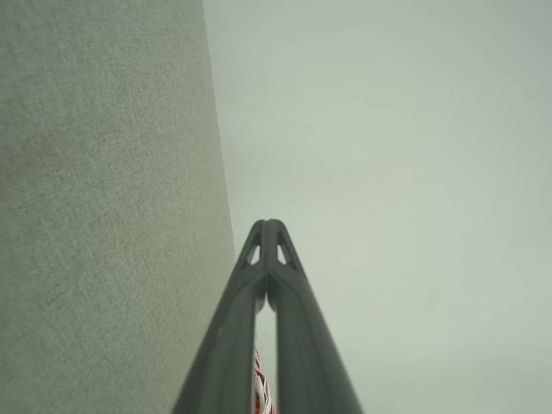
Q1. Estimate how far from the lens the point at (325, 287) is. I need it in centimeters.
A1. 76.3cm.

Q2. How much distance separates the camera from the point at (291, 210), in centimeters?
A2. 67.1cm.

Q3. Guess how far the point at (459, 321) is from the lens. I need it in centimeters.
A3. It's 74.0cm away.

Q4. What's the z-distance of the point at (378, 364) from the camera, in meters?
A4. Roughly 0.811m.

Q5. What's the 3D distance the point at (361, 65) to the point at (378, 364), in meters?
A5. Best guess: 0.779m.

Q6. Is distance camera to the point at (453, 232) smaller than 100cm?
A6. yep

